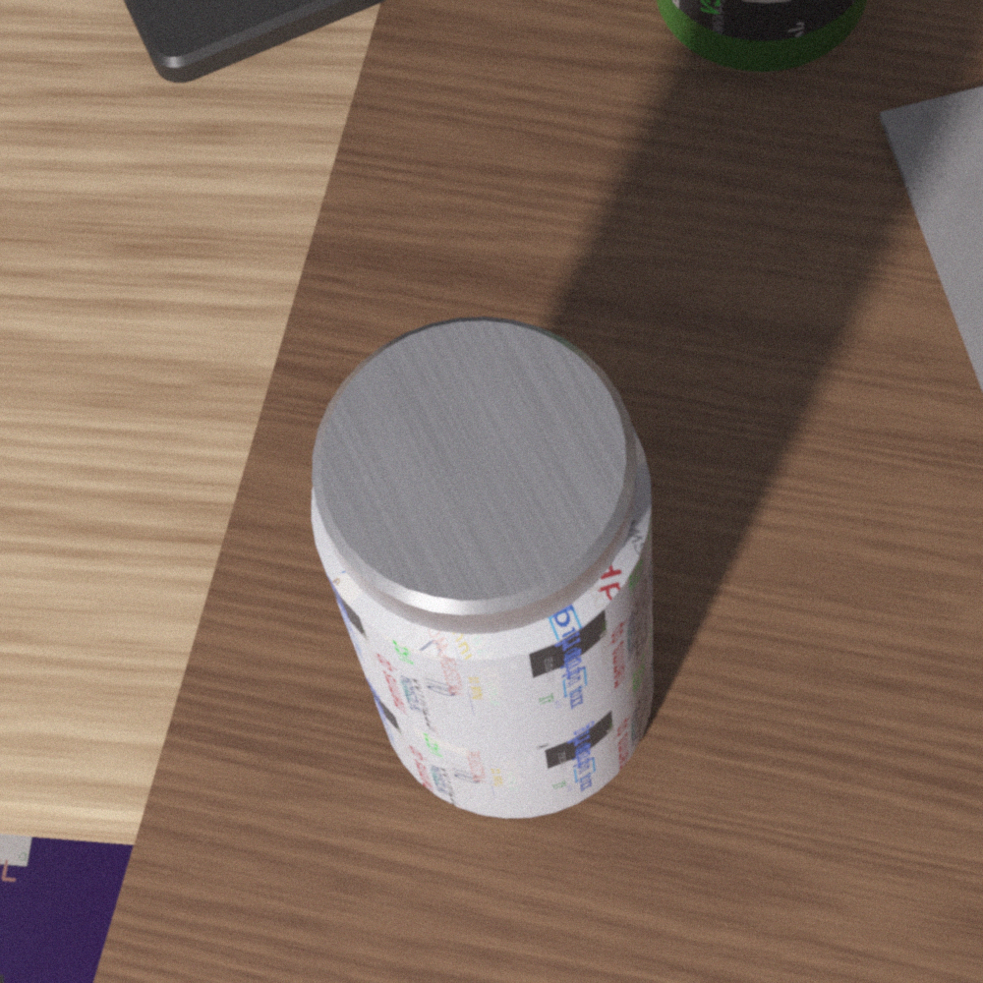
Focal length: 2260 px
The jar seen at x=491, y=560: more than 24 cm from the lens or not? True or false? True.
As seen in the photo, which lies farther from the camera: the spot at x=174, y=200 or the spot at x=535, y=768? spot at x=174, y=200
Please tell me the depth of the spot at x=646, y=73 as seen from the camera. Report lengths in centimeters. 62.9
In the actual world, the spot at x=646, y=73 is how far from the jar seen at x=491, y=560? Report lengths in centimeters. 25.0
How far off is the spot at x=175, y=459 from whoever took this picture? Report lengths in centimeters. 59.4
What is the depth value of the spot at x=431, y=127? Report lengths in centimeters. 62.7
